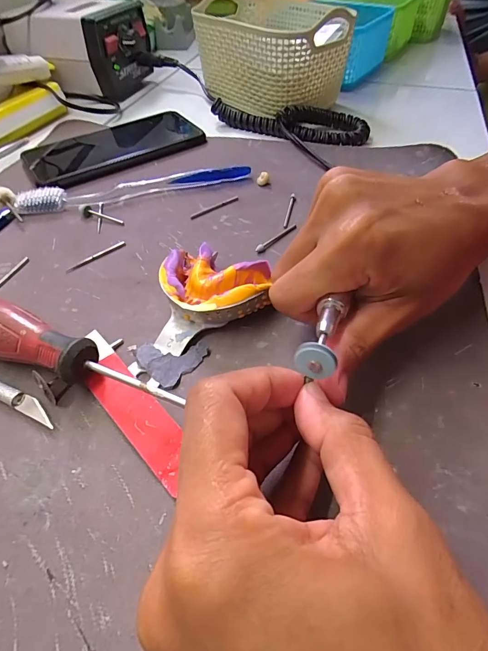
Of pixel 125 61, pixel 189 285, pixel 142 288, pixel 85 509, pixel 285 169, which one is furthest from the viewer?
pixel 125 61

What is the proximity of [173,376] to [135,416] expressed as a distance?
0.03 meters

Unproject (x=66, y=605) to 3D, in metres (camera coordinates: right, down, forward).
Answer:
(-0.063, 0.099, 0.134)

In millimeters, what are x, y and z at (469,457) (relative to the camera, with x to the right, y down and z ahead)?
(100, 58, 161)

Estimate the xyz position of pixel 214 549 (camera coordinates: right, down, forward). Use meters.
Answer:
(-0.006, 0.048, 0.080)

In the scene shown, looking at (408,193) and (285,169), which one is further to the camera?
(285,169)

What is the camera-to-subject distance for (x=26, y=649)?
0.13 m

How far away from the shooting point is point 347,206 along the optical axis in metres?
0.15

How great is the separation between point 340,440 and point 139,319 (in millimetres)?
143

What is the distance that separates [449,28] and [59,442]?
0.90 m

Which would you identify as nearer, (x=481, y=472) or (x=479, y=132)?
(x=481, y=472)

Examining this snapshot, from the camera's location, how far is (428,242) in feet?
0.50

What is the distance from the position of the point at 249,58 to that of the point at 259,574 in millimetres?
415

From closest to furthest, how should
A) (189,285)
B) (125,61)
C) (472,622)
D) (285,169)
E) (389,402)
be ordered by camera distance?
1. (472,622)
2. (389,402)
3. (189,285)
4. (285,169)
5. (125,61)

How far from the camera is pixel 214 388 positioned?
0.11 m

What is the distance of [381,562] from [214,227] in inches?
9.16

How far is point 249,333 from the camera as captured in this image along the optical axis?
209mm

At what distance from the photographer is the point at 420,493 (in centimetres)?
15.2

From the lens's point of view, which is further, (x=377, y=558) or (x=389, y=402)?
(x=389, y=402)

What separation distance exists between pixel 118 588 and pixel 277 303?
0.419 ft

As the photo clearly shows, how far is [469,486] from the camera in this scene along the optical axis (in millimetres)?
154

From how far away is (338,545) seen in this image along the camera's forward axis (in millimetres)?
93

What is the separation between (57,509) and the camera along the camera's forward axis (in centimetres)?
15.4
